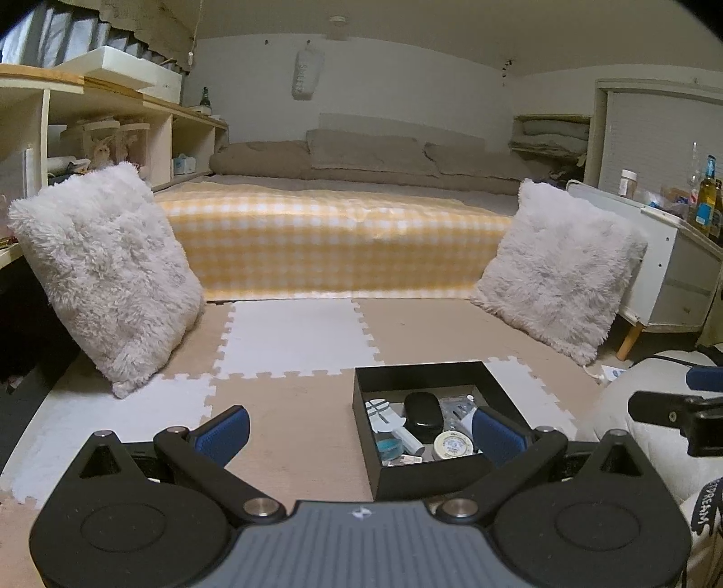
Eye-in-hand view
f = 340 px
Could you figure out which of the surface at (623, 193) and the surface at (424, 116) is farther away? the surface at (424, 116)
What's the range from the camera to the surface at (125, 236)? No need to be exact. Spell it out. forty-three centimetres
How far is the surface at (623, 193) from the surface at (101, 350)? No need to be exact. Spell it out. one hundred seventeen centimetres
I'd like to know which is nearer the camera: the surface at (265, 263) or the surface at (196, 455). the surface at (196, 455)
What's the z-distance of the surface at (218, 329) from the camera? No need to be exact. Spell it out. sixty-five centimetres
